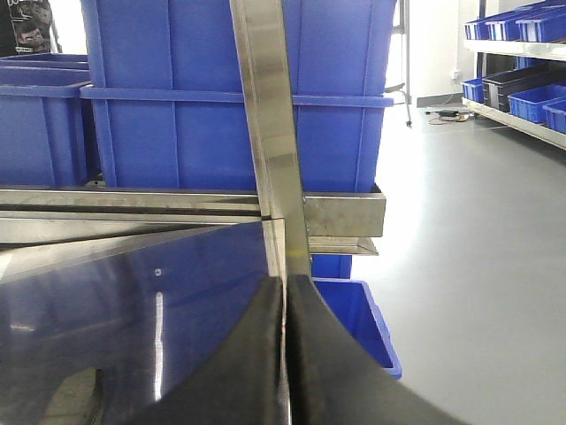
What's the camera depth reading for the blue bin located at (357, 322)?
The camera is 4.2 feet from the blue bin located at (357, 322).

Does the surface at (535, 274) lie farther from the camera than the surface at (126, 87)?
yes

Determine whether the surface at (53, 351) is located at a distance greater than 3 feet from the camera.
no

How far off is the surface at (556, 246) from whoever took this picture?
The depth is 7.0 feet.

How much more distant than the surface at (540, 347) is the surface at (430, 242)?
Just about 2.5 feet.

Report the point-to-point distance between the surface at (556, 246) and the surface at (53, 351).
About 7.6 feet, straight-line.

